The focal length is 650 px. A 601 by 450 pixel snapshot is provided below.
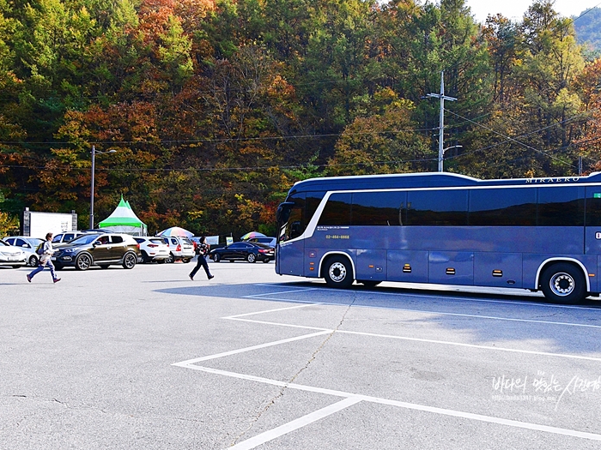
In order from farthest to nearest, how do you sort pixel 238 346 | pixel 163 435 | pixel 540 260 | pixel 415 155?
pixel 415 155 > pixel 540 260 > pixel 238 346 > pixel 163 435

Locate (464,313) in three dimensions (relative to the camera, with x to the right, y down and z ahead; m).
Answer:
(3.56, 1.92, 14.16)

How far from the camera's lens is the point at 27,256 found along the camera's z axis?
31152mm

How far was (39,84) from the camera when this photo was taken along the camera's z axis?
214ft

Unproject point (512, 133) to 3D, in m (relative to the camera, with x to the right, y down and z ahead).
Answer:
(17.91, -7.74, 54.57)

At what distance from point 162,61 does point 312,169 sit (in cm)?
2046

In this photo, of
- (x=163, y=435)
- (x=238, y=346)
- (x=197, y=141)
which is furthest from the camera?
(x=197, y=141)

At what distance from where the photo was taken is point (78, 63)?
67285 mm

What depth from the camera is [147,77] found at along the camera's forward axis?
6616 centimetres

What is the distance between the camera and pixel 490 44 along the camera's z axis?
68756 mm

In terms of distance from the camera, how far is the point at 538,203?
55.7 ft

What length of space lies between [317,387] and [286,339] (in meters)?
3.30

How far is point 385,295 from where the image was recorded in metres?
18.4

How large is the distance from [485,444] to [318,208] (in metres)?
16.0

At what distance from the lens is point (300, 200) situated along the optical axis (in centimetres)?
2147

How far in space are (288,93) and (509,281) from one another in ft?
164

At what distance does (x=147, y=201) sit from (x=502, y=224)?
49.5 meters

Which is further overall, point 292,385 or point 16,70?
point 16,70

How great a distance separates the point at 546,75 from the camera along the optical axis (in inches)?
2273

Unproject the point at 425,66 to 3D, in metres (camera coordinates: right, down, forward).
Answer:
(11.02, -14.01, 57.25)

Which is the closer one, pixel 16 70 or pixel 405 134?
pixel 405 134

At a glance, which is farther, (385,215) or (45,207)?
(45,207)

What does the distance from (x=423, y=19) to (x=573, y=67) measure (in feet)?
47.3
